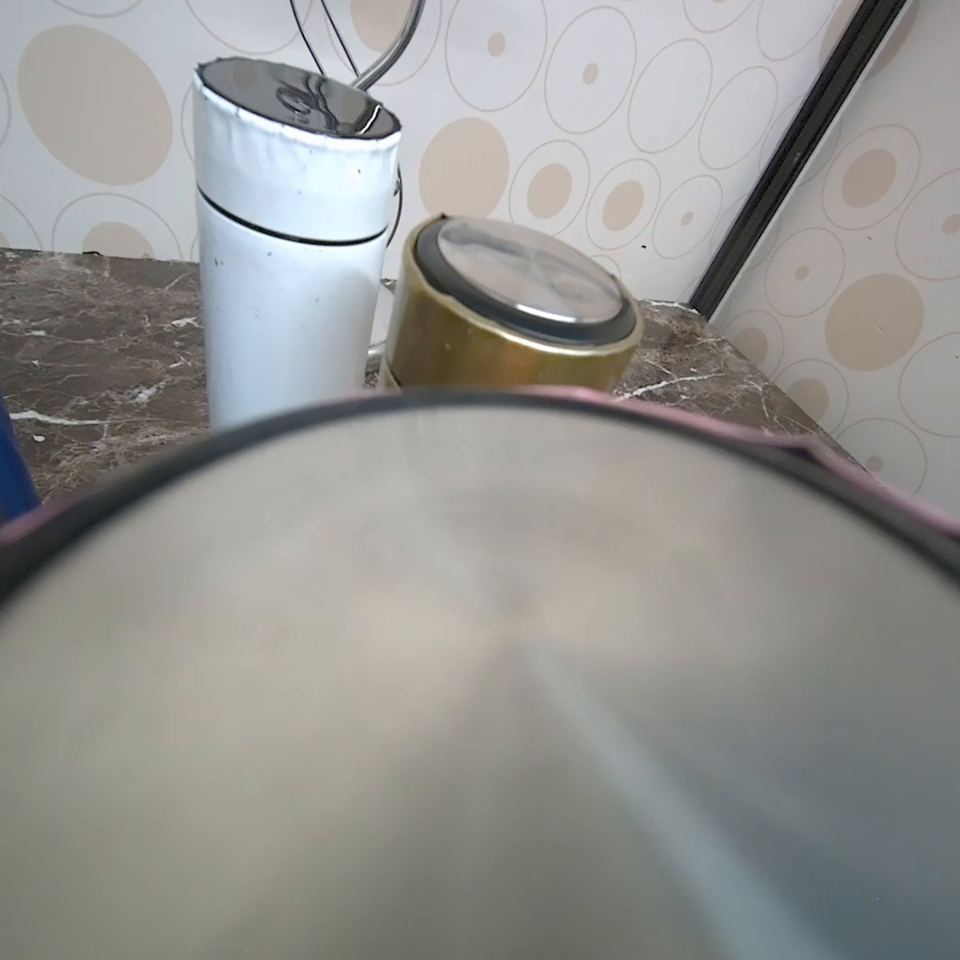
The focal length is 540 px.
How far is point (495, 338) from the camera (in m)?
0.11
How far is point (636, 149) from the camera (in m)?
0.63
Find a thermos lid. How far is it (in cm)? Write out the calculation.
Location: (518, 274)
Endpoints: (419, 238), (634, 321)
Apparent span = √((634 − 419)² + (321 − 238)²) = 230 px
True span ≈ 5.5 cm
Depth = focal length × true span / apparent span = 540 × 5.5 / 230 = 12.9 cm
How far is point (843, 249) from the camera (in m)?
0.66
